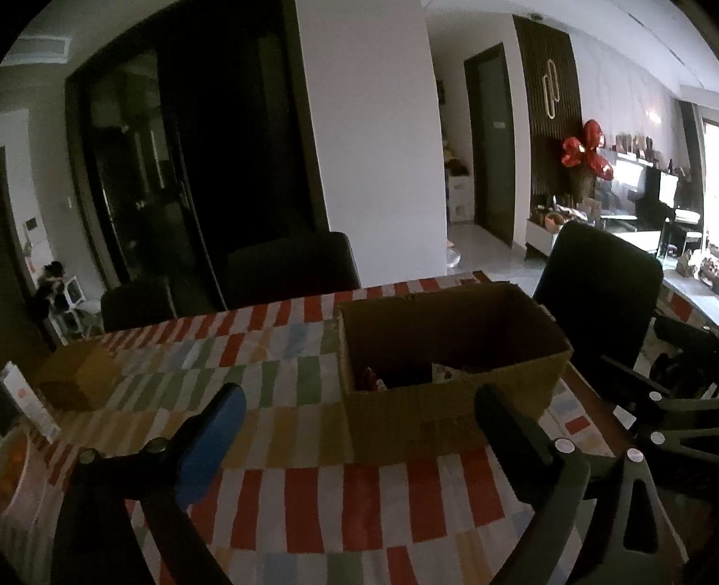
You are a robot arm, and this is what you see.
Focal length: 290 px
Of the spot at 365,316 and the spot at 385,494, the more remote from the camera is the spot at 365,316.
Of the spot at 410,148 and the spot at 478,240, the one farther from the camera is the spot at 478,240.
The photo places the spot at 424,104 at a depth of 114.9 cm.
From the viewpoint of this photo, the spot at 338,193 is 132.6 cm away.
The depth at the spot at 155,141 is 116.1 cm.
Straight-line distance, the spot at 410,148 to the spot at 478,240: 199.0 cm.
